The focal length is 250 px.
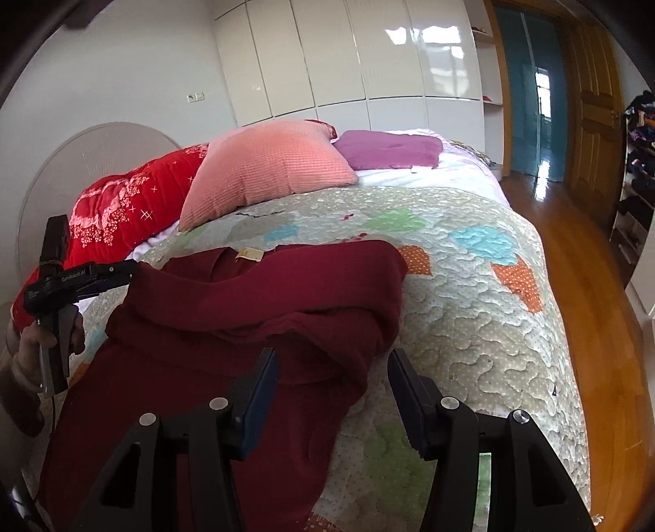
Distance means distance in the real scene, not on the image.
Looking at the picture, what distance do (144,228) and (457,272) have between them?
2.455 feet

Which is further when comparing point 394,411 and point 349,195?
point 349,195

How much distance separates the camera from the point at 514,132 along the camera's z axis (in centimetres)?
165.4

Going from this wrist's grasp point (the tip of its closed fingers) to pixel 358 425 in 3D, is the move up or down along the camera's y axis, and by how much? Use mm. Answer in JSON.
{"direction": "down", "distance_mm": 56}

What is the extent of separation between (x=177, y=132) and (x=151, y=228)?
1.504 metres

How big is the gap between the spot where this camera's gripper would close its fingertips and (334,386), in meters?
0.052

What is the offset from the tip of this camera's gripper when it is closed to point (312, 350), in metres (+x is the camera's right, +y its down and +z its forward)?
(-0.013, 0.008, 0.054)

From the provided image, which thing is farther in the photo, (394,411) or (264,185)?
(264,185)

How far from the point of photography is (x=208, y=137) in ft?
5.637

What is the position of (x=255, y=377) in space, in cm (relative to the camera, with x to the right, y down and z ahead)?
(-2.8, 3.4, 9.1)

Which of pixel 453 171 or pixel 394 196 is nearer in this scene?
pixel 394 196

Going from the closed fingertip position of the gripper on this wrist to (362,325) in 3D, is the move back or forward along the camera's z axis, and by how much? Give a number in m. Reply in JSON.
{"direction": "forward", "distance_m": 0.048}

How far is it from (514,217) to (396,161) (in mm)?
343

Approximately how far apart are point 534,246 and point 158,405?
0.554 metres

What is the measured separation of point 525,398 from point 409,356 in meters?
0.104

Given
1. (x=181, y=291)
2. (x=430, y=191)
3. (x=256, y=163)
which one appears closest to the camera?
(x=181, y=291)

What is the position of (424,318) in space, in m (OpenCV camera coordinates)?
(0.085, 0.025, 0.212)

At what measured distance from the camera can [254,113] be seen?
6.061 ft

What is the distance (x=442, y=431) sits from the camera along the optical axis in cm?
6.6

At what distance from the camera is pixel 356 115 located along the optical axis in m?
1.593

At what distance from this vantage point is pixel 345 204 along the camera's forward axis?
0.441 meters

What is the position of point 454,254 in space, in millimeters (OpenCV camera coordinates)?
(150, -42, 273)

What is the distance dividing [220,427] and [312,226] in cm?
36.5

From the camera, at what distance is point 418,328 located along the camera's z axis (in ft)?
0.675

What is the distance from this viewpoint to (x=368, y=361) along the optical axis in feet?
0.561

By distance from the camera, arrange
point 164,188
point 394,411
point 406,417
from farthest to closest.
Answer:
point 164,188
point 394,411
point 406,417

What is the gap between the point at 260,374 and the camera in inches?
3.65
